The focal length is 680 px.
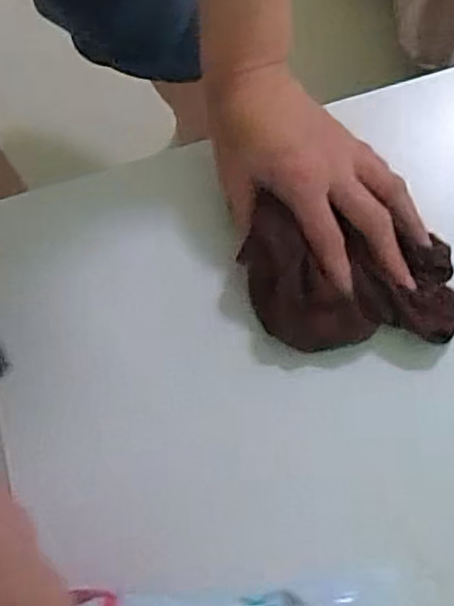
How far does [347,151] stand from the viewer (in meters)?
0.407

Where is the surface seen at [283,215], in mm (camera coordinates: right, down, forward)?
(34, -52, 397)

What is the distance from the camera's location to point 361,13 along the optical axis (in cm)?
104.5

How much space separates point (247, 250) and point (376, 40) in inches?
31.11

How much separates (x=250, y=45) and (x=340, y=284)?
0.477 feet

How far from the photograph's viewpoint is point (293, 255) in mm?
396

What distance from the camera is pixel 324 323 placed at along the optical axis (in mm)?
391

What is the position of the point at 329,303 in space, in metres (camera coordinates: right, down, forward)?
(0.060, -0.001, 0.392)

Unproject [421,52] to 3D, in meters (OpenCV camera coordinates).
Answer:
(0.278, -0.358, 0.947)

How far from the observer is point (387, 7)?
40.82 inches

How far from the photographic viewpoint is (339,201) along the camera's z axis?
15.66 inches

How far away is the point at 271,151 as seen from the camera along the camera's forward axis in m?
0.392

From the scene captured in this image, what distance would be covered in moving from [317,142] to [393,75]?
740 millimetres

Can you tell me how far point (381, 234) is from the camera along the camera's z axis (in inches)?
15.78

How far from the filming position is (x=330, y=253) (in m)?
0.393

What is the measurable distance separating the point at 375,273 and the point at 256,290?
0.071 metres
